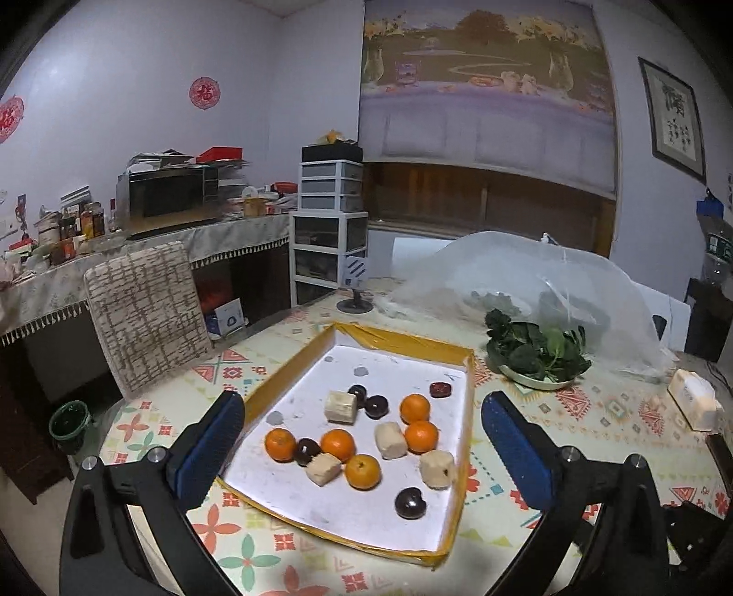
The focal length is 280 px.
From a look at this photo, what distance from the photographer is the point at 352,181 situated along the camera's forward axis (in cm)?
150.3

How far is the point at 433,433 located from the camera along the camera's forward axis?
0.261 meters

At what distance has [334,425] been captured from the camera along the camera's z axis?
0.302 meters

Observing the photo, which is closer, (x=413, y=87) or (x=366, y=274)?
(x=366, y=274)

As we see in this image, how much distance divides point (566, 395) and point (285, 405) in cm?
41.5

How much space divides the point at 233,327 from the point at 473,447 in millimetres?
1491

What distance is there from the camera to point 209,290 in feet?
4.630

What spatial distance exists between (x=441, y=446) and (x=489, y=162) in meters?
1.446

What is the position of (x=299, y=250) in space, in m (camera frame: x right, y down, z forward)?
(-0.392, -0.367, 1.661)

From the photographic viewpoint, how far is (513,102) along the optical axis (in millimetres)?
1025

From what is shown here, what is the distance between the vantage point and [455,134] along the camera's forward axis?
1.249m

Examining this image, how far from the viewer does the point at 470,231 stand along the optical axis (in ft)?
4.918

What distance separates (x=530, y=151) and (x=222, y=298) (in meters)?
1.865

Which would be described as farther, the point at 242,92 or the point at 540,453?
the point at 242,92

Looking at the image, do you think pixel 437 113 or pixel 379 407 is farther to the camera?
pixel 437 113

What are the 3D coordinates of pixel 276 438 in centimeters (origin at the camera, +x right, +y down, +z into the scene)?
(-8.4, 12.4, 24.3)

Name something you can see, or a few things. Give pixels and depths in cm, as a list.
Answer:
- tray (403,342): 43.3 cm
- small red date (440,389): 34.8 cm
- pale chunk (323,467): 21.9 cm

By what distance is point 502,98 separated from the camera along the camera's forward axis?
104.4cm
